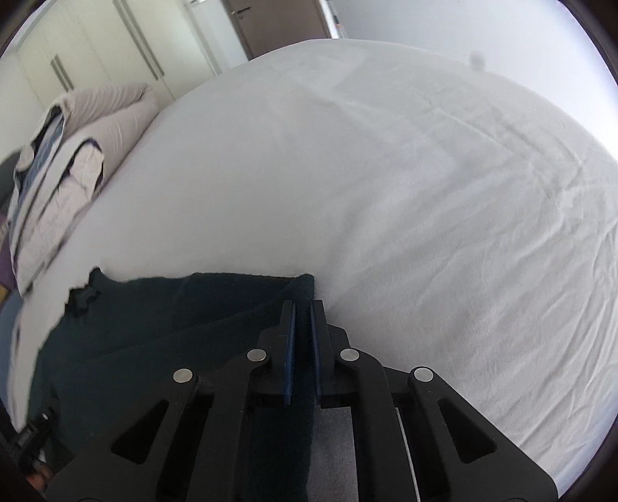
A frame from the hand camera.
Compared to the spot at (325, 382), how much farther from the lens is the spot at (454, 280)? 4.8 centimetres
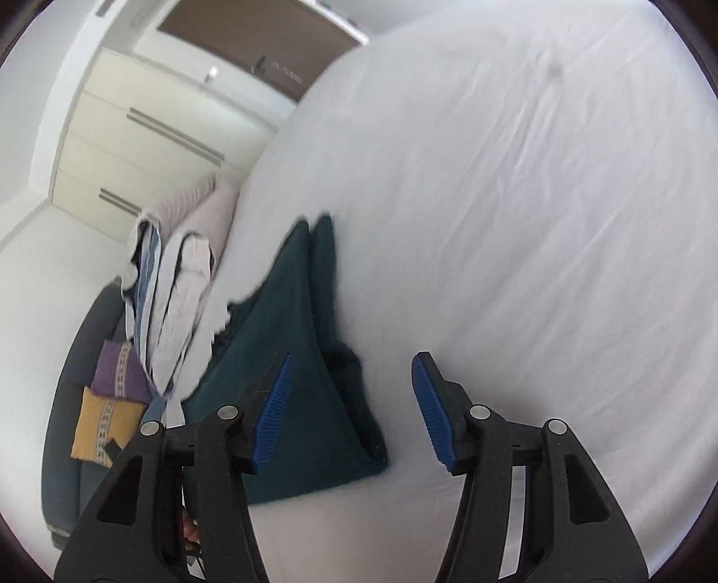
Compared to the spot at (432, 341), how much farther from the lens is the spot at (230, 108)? 149.8 centimetres
